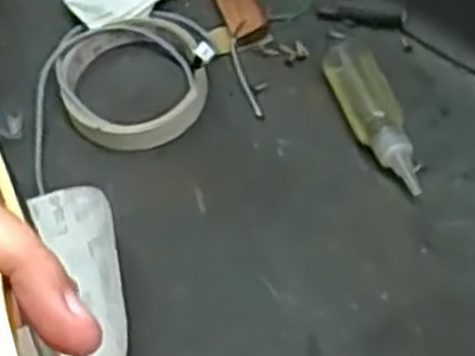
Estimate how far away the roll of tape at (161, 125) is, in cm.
54.6
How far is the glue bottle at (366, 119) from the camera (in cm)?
52.5
